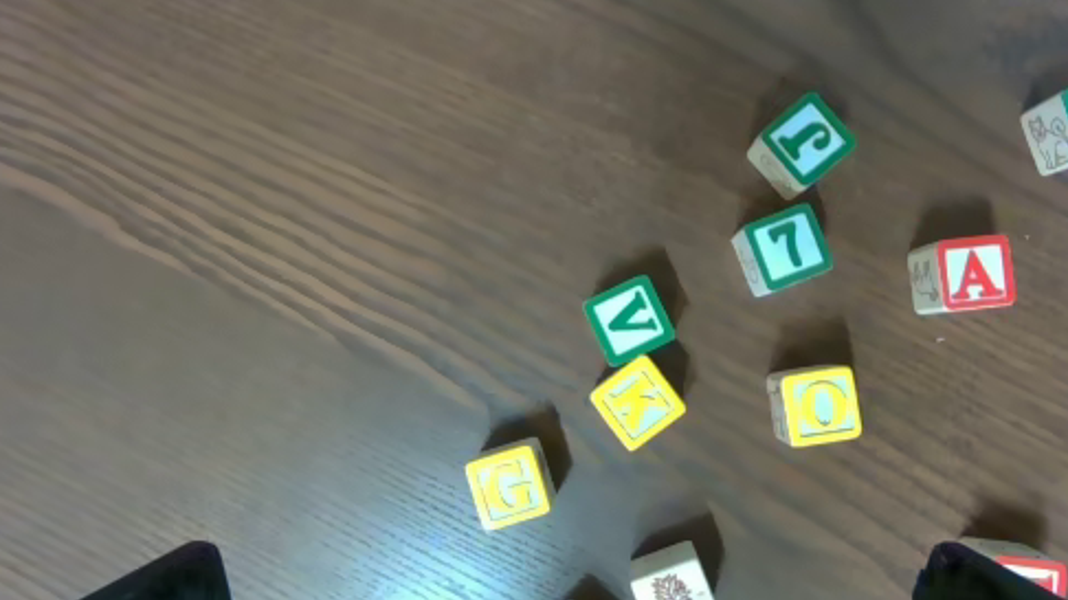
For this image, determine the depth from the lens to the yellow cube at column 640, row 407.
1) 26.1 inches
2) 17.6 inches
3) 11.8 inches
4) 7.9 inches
3
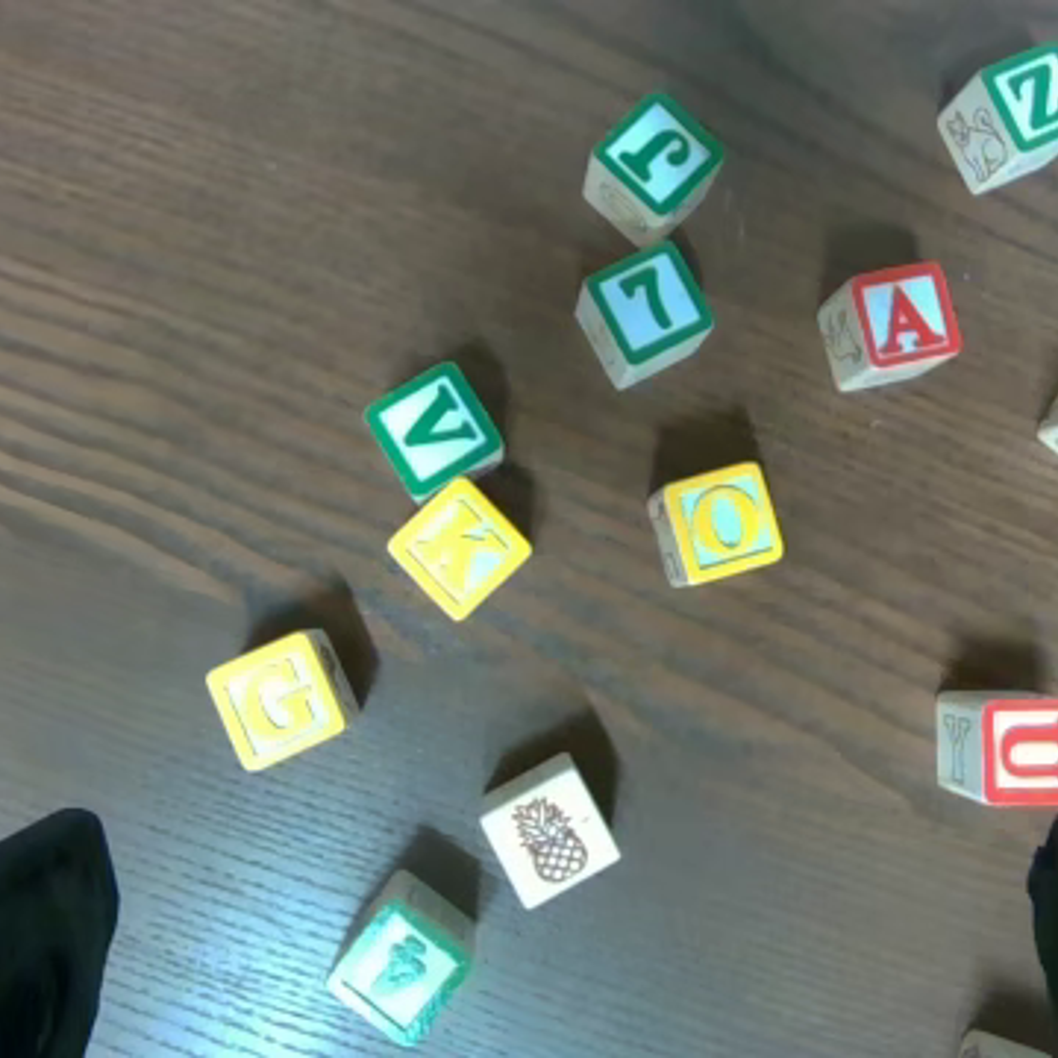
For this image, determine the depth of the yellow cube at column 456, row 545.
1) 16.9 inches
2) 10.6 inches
2
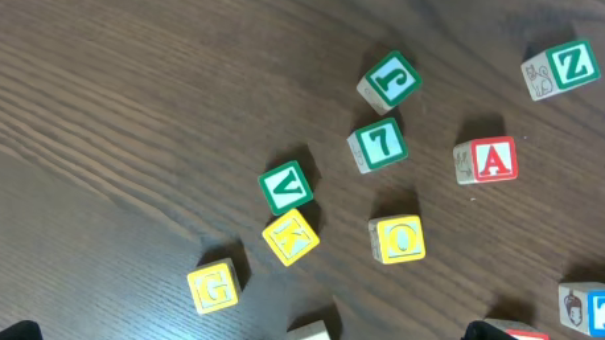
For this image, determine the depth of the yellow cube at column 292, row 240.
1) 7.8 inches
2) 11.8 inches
2
